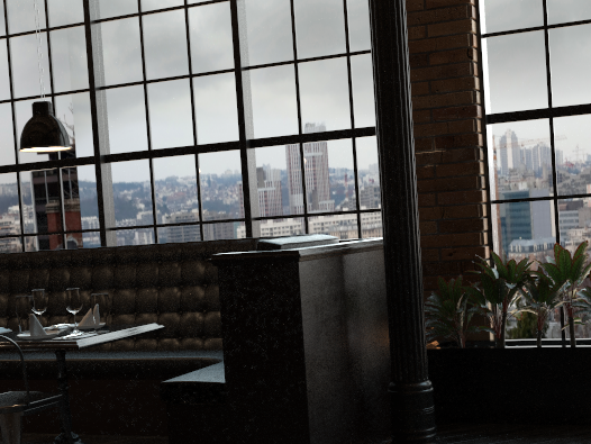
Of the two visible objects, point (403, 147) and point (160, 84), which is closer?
point (403, 147)

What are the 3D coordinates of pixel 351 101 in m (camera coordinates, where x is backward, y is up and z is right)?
(-6.85, 0.82, 0.38)

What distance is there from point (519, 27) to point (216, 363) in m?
2.86

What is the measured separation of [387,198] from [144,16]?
2988 millimetres

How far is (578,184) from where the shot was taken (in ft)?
20.7

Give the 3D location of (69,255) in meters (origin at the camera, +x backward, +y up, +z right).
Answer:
(-7.12, -0.24, -1.62)

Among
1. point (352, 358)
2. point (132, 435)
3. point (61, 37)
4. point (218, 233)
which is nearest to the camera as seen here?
point (352, 358)

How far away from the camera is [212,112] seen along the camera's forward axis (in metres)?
7.28

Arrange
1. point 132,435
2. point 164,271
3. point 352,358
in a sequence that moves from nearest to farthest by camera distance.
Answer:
point 352,358
point 132,435
point 164,271

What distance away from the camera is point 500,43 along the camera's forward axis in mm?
6467

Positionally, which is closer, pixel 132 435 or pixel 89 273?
pixel 132 435

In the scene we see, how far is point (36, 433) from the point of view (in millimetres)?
6582

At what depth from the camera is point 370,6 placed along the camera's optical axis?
545cm

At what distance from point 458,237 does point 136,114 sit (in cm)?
267

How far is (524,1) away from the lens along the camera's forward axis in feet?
21.0

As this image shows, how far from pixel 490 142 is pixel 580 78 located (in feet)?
2.22

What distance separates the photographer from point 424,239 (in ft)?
21.2

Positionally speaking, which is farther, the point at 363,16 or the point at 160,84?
the point at 160,84

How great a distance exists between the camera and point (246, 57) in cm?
716

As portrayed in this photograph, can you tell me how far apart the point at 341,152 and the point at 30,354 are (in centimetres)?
253

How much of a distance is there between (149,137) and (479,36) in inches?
100

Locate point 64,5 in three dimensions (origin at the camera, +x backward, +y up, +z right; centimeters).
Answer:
(-775, 167, -178)

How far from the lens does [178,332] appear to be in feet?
21.9
